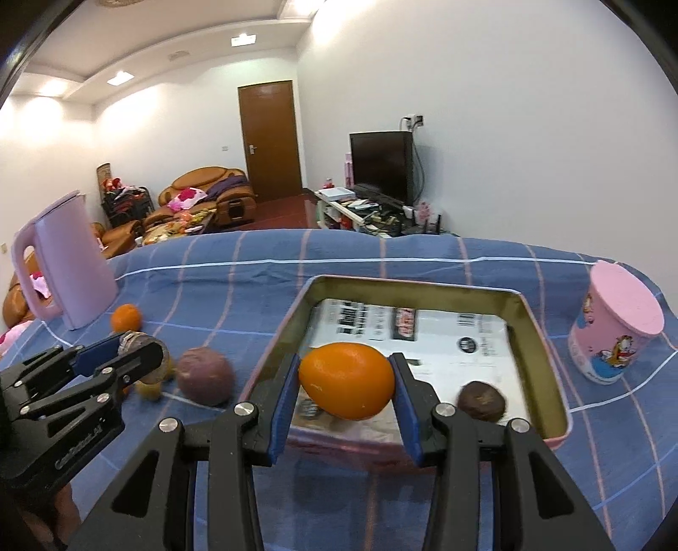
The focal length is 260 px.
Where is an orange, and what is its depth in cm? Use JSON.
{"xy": [346, 380], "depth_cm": 9.4}
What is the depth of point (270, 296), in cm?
28.0
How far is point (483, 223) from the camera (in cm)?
109.7
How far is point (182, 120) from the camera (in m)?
2.770
